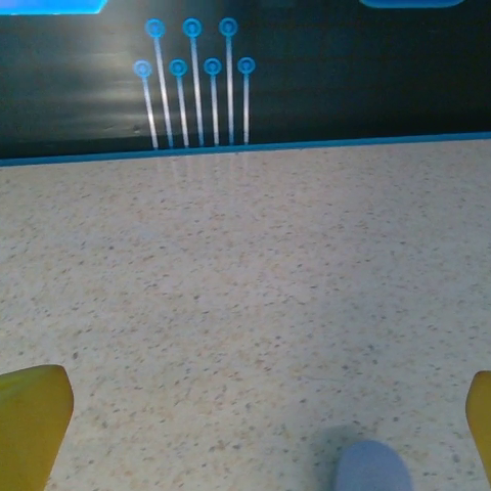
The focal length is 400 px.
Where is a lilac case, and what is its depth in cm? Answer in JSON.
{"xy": [373, 471], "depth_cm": 21.4}
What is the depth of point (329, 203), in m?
0.407
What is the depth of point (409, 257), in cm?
35.6
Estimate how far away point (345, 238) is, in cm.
37.1
